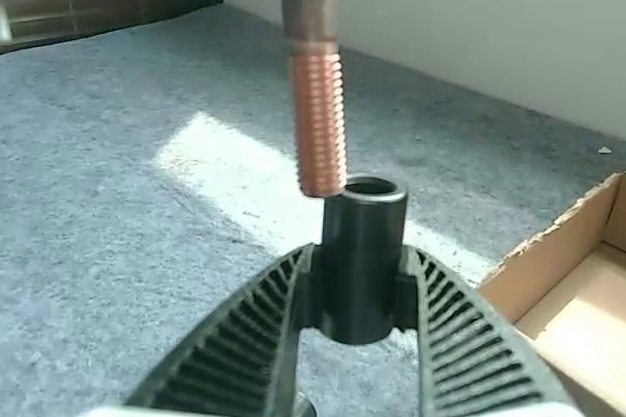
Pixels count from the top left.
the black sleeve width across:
1.8cm
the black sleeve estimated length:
3.7cm
